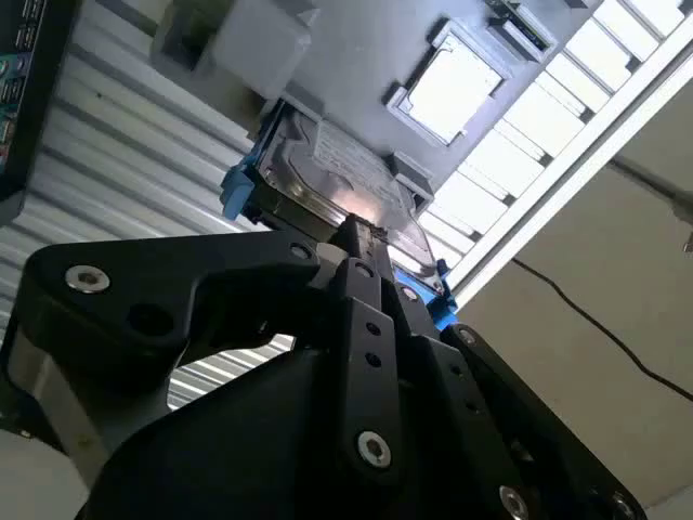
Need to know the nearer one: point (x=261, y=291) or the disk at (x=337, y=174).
point (x=261, y=291)

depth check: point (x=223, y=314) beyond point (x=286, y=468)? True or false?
true

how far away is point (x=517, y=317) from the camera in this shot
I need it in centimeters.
about 143.5 centimetres

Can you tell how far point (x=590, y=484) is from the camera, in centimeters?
about 8.1 centimetres

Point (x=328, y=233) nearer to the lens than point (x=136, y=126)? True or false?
true

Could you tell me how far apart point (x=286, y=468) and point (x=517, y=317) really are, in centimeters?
about 149.9 centimetres

